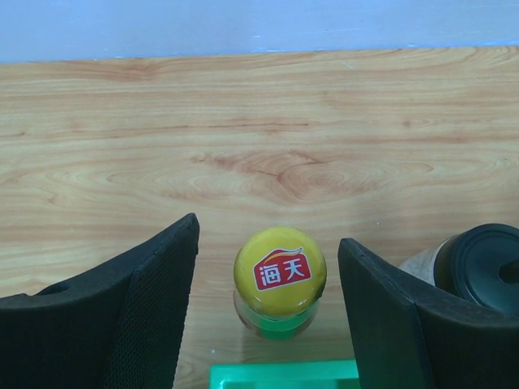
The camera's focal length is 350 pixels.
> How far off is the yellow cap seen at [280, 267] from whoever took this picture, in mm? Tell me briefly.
The yellow cap seen at [280, 267] has a depth from the camera of 121 mm.
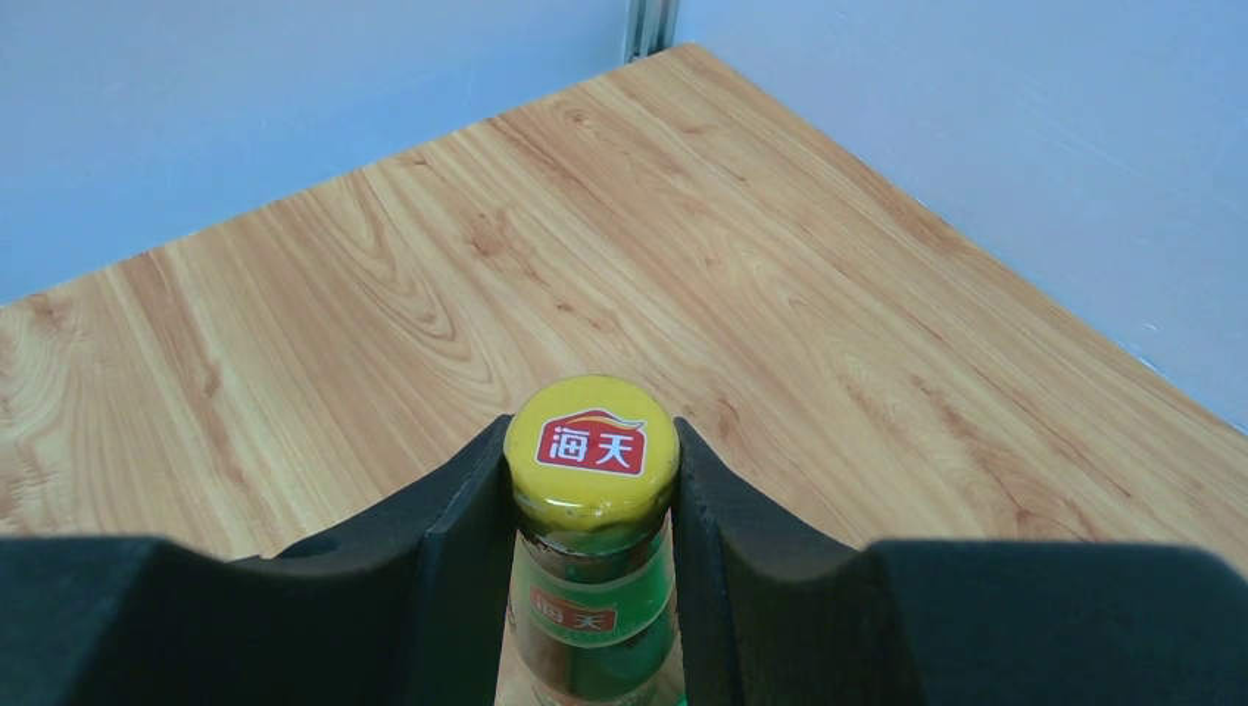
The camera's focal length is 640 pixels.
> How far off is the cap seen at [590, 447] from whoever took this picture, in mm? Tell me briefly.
The cap seen at [590, 447] has a depth from the camera of 116 mm.
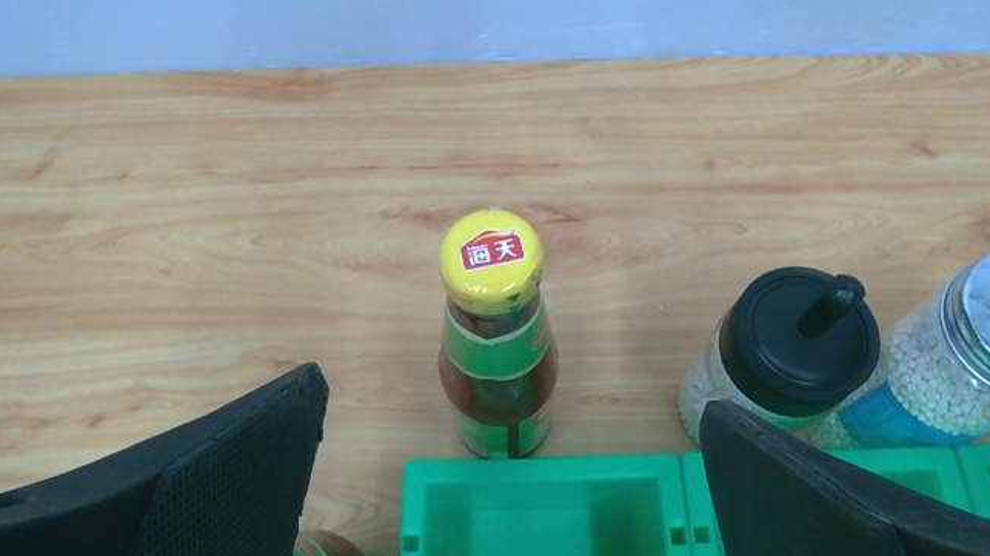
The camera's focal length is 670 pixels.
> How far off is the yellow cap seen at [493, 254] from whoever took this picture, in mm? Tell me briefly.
The yellow cap seen at [493, 254] has a depth from the camera of 204 mm.
